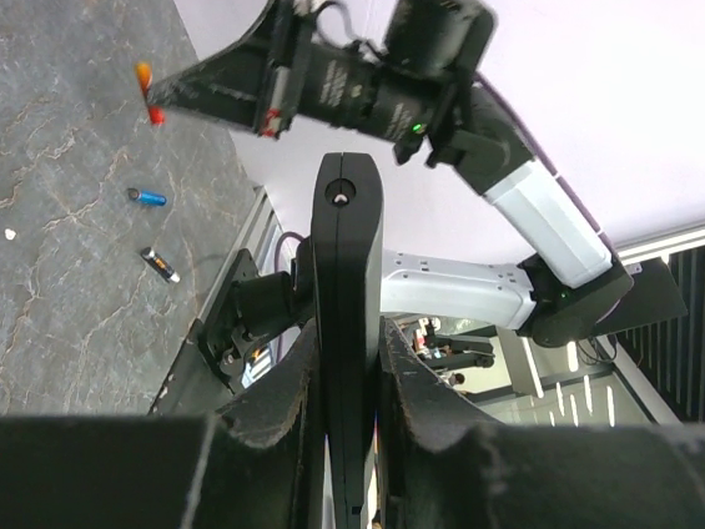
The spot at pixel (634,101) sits 735 mm from the camera.
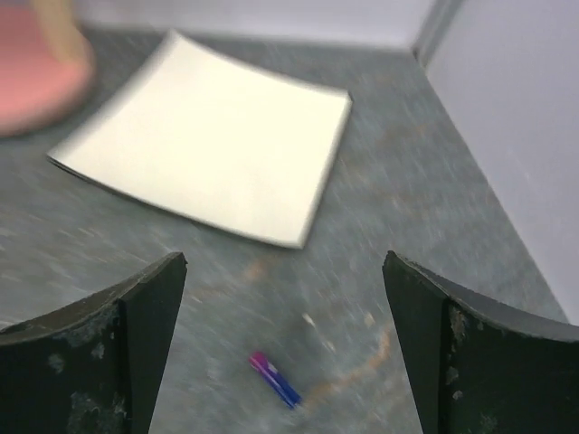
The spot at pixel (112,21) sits 434 mm from the camera.
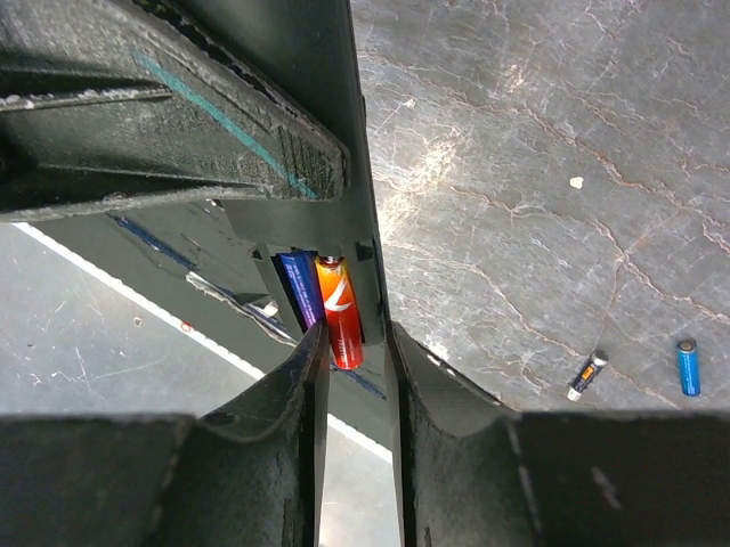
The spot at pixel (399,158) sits 248 mm from the camera.
